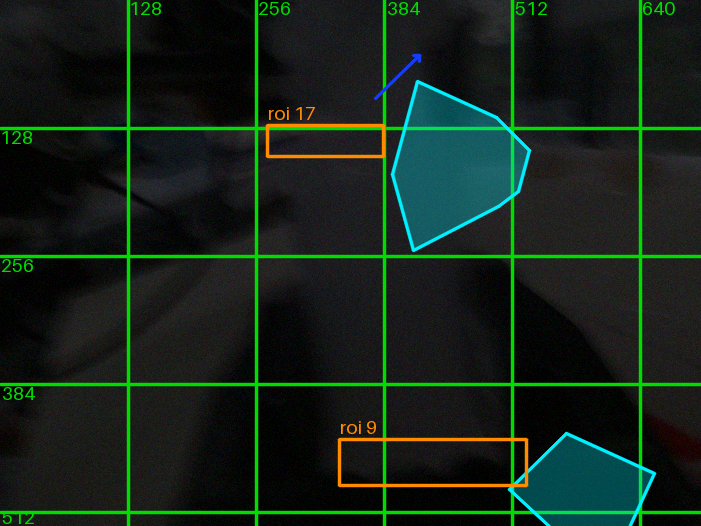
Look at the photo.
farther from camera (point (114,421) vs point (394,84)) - Point (114,421)
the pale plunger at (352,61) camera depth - 0.082 meters
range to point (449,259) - 0.079 meters
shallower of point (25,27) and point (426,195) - Point (426,195)
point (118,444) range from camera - 0.254 meters
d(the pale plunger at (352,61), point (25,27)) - 0.178 meters
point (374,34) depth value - 0.079 meters
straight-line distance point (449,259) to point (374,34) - 0.044 meters
